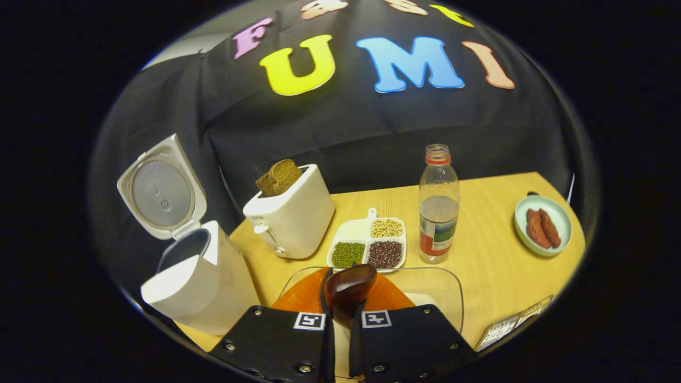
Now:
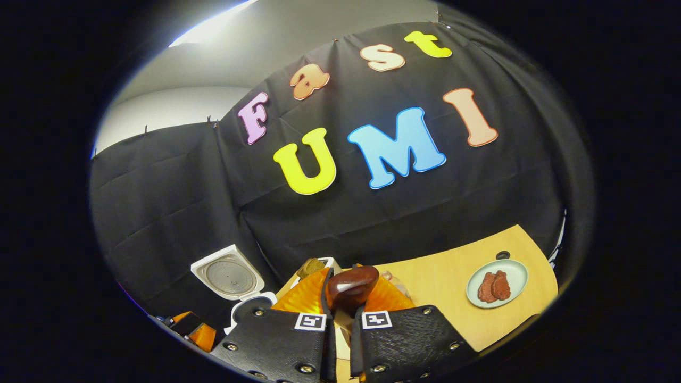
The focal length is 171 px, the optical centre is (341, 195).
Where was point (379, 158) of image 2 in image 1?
[390, 64]
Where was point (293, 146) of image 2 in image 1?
[288, 49]
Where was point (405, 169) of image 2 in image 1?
[420, 80]
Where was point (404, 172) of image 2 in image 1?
[418, 83]
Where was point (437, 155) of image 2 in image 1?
[455, 78]
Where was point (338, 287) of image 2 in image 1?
on the gripper
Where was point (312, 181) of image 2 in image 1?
[301, 80]
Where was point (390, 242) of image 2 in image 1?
[389, 162]
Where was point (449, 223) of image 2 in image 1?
[459, 151]
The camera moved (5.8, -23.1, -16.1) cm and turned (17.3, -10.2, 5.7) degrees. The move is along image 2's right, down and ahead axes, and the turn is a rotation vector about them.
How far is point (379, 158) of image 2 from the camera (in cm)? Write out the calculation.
In image 1: (390, 64)
Lens distortion: too large to triangulate
Estimated depth ~ 70.9 cm
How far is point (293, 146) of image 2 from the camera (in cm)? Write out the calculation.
In image 1: (288, 49)
Lens distortion: too large to triangulate
Estimated depth ~ 81.3 cm
